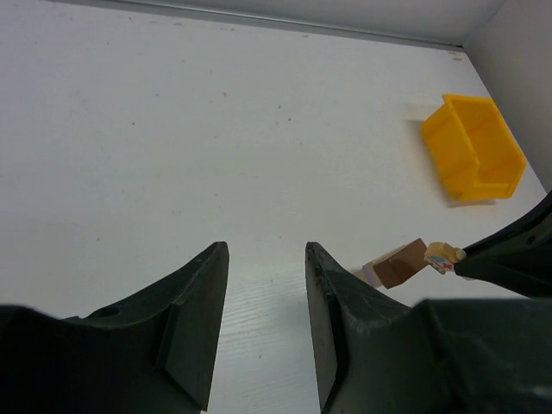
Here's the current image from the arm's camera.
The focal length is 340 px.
Operator: I need to know which is nearer the camera, point (497, 24) or point (295, 400).
Robot: point (295, 400)
Operator: Point (101, 222) vs point (517, 236): is the first one nearer the camera?
Robot: No
Operator: How far does point (46, 59) sit from point (295, 400)? In centimeters, please.
Robot: 50.6
Operator: what depth is point (124, 182) at
In centimeters, please.
Robot: 39.1
Operator: From this vantage point, how far off is point (46, 59)? In centimeters, please.
Robot: 42.2
Operator: How far does point (10, 319) sit from point (101, 222)? In centimeters, please.
Robot: 36.9
